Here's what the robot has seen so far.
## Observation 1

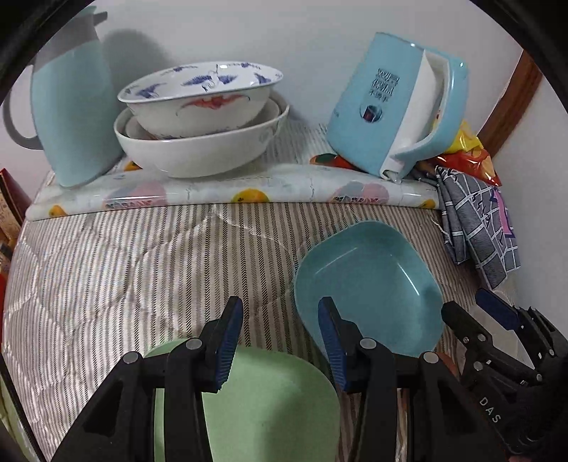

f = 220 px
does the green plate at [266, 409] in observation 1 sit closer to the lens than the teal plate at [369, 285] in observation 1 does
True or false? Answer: true
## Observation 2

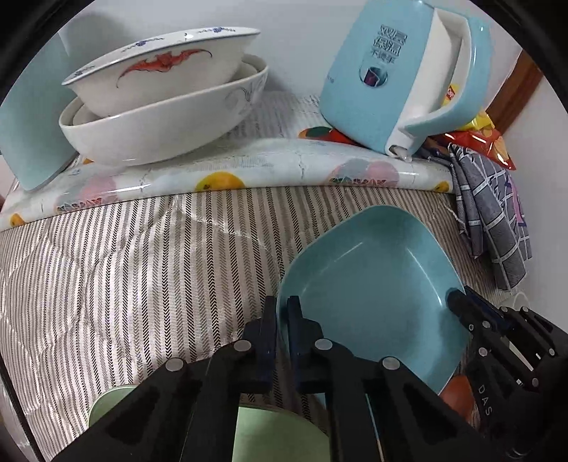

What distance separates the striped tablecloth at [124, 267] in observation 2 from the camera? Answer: 0.124 m
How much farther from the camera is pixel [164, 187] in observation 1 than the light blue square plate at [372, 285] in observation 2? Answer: 0.040 m
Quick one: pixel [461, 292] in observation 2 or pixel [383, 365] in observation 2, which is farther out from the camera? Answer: pixel [461, 292] in observation 2
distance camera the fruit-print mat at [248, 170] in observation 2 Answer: 0.151 m
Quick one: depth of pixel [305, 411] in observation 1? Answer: 0.122 m
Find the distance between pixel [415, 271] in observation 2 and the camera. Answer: 0.153 m
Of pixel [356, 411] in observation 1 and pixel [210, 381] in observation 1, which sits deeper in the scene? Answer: pixel [356, 411] in observation 1
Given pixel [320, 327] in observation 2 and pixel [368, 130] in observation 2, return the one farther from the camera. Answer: pixel [368, 130] in observation 2
